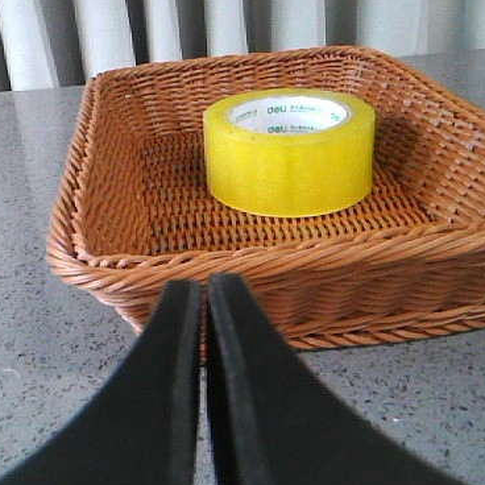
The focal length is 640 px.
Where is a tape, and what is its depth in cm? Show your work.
Location: (287, 150)
Endpoints: (204, 153), (373, 153)
Size in the image = 373 - 204 = 169 px
True size ≈ 10.5 cm
Distance from the camera = focal length · true size / size in the image = 640 · 10.5 / 169 = 39.8 cm
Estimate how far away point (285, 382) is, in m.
0.077
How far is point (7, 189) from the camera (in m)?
0.484
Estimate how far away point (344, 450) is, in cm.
6.5
